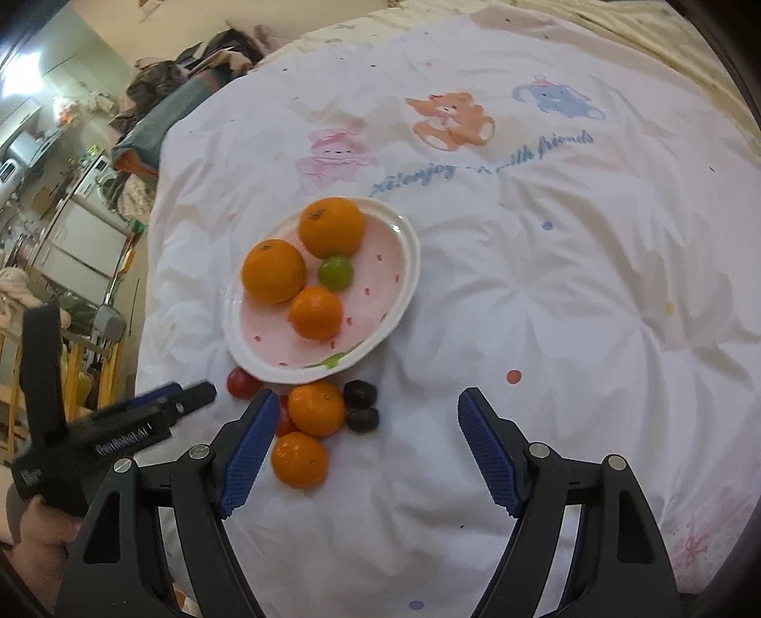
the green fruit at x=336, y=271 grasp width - 0.032 m
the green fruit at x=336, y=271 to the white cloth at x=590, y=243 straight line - 0.221 m
